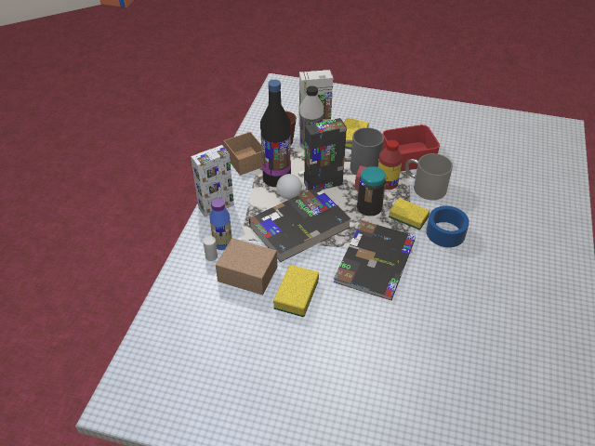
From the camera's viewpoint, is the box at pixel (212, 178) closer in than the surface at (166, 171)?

Yes.

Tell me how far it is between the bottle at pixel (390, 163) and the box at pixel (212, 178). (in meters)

Around 0.46 m.

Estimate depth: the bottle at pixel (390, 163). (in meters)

Depth: 1.63 m.

